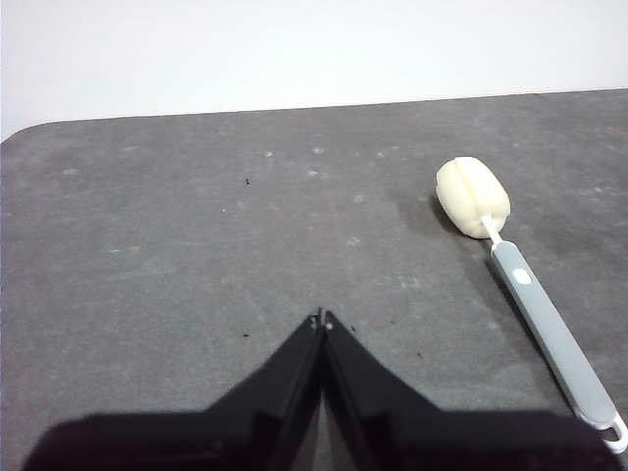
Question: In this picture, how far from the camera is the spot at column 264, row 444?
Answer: 0.062 meters

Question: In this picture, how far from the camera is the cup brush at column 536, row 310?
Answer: 0.290 meters

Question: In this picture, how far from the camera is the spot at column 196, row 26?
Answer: 0.631 meters

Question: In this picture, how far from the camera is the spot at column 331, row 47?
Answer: 0.668 meters

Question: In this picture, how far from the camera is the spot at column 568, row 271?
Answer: 0.352 meters

